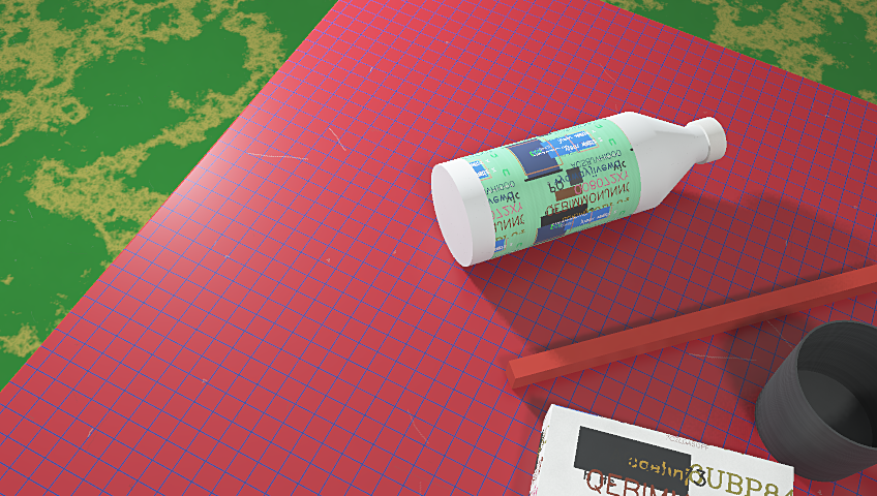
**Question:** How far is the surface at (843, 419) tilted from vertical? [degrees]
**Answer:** roughly 90 degrees

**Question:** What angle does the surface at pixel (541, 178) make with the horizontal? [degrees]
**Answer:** roughly 20 degrees

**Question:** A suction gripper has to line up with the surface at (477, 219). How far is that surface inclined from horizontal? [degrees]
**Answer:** roughly 43 degrees

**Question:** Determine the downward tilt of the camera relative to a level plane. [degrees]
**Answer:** roughly 57 degrees

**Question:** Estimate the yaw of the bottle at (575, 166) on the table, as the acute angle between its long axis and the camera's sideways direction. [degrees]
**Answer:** roughly 22 degrees

